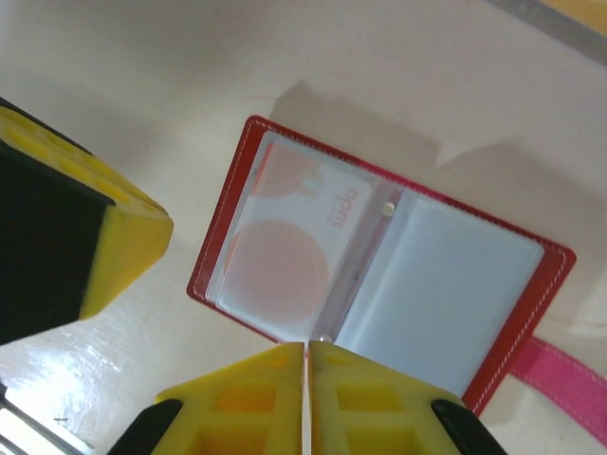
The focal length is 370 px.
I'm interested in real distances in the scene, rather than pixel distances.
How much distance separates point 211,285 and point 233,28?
0.431ft

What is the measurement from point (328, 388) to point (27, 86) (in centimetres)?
25.7

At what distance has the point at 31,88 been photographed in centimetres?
22.2

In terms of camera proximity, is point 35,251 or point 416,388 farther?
point 35,251

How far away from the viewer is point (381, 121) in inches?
6.74

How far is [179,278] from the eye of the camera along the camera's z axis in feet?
0.691

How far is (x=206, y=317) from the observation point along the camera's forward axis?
209 mm

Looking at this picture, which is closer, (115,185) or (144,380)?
(115,185)

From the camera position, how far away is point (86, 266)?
99 mm

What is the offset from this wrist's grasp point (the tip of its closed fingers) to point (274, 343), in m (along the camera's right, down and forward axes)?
(-0.016, 0.029, 0.106)

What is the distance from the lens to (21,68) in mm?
222

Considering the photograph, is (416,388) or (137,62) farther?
(137,62)

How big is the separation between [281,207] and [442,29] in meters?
0.106

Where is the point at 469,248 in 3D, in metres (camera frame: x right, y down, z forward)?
(0.071, 0.009, 0.159)

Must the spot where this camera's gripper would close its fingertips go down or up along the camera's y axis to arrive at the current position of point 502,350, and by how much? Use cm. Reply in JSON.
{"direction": "down", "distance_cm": 2.0}

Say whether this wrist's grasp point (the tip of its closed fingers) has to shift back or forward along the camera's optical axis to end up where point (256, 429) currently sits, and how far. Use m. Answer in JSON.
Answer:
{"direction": "back", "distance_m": 0.036}

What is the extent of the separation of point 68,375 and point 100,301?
18.4 cm

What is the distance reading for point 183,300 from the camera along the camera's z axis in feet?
0.695

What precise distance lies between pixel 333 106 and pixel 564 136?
9.9 centimetres

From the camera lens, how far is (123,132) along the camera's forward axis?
208 mm

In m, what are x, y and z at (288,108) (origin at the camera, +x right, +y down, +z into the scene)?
(-0.006, -0.058, 0.182)

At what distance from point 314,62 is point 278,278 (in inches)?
4.15

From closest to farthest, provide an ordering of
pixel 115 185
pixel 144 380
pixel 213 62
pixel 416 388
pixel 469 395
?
1. pixel 416 388
2. pixel 115 185
3. pixel 469 395
4. pixel 213 62
5. pixel 144 380

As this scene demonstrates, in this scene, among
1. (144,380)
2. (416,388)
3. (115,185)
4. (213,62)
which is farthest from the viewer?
(144,380)

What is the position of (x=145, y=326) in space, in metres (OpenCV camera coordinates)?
(-0.093, 0.059, 0.221)

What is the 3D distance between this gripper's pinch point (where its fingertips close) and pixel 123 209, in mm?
64

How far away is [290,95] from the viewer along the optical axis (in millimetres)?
181
